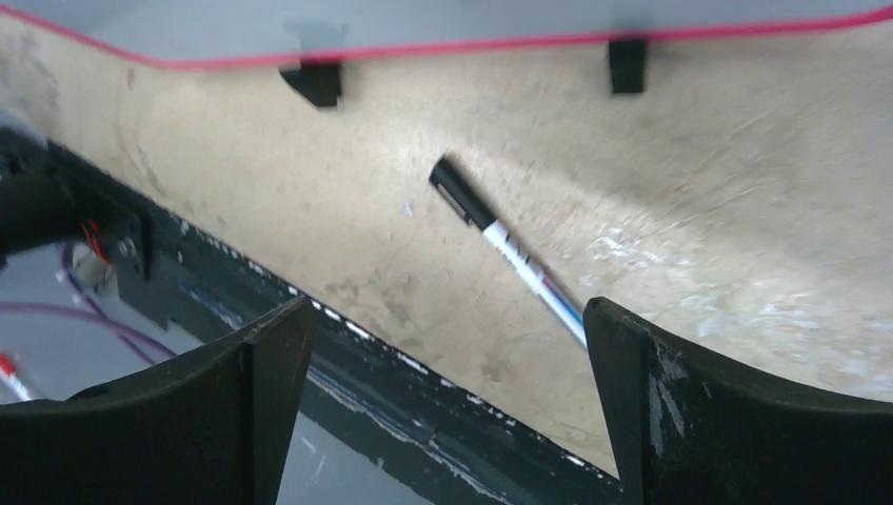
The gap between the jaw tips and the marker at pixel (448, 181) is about 106 millimeters.
